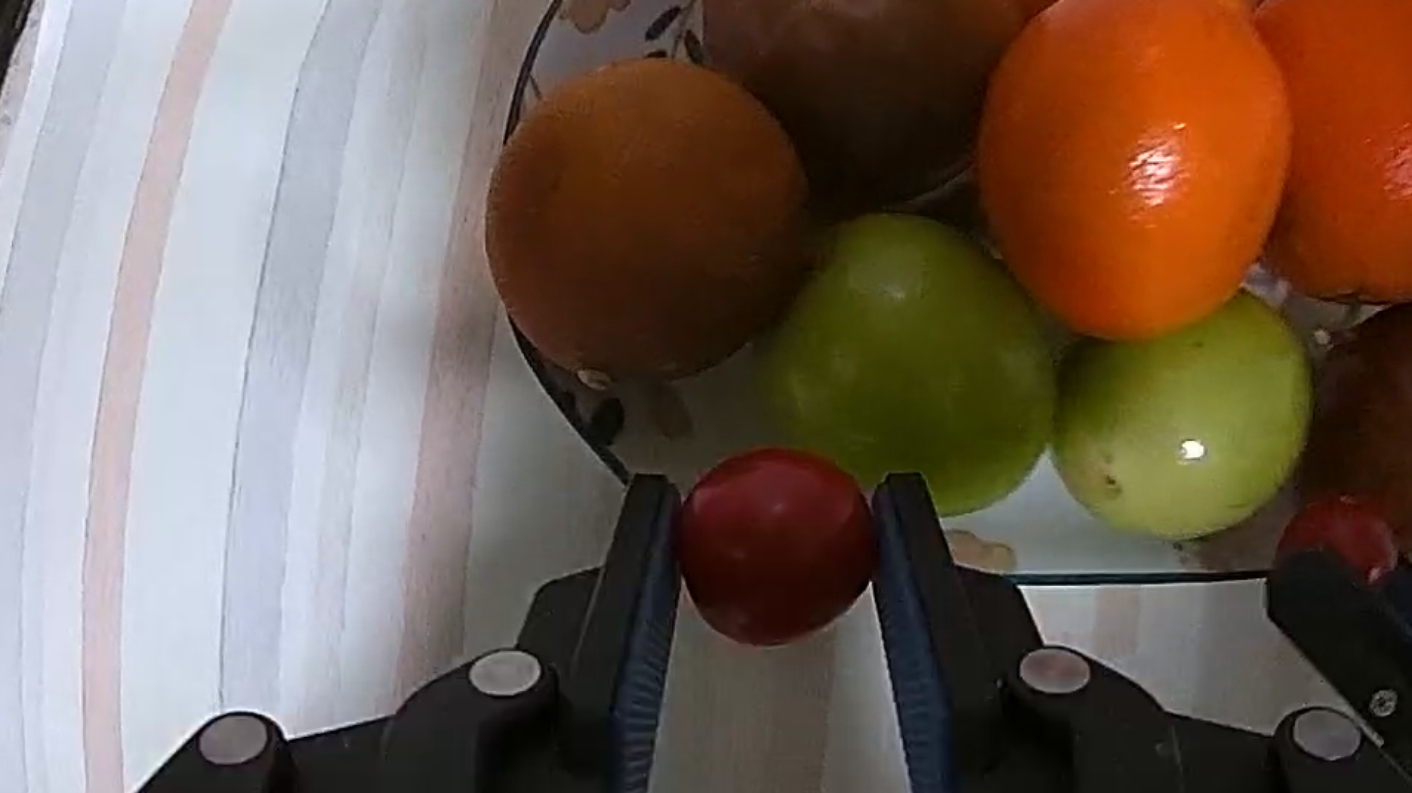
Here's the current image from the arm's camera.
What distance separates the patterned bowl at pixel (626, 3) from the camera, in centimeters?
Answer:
It's roughly 19.2 cm from the lens.
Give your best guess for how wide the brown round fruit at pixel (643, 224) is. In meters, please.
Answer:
Close to 0.052 m.
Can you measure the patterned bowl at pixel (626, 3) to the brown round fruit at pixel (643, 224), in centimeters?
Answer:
Somewhere around 7.6 cm.
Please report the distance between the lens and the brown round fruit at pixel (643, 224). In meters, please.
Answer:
Estimated at 0.136 m.
